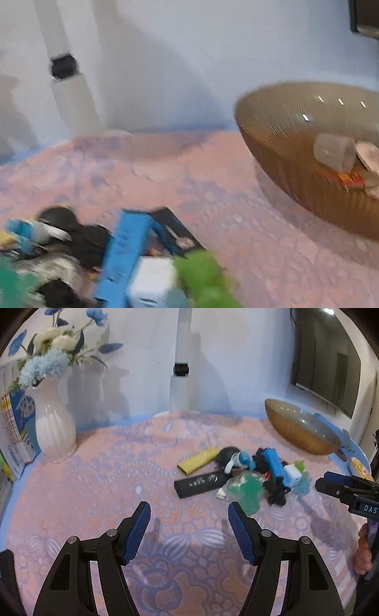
Question: How far is the blue box at [121, 267] from where the picture was taken? No need to be exact.
Answer: 17 cm

Question: What depth does the camera see the point at [32, 104] at? No need to be exact.
Answer: 44 cm

Question: How far would I have to move to get from the point at [85, 217] to the white cube at [151, 291] in a straight line? No need to be exact.
Answer: 13 cm

Question: Tell me how far into the scene the brown bowl at [291, 172] sits, measured from the camera. No need to be exact.
Answer: 17 cm

Question: does the white cube at [151, 291] exceed 7 cm in distance from the camera
(Y/N)
Answer: Y

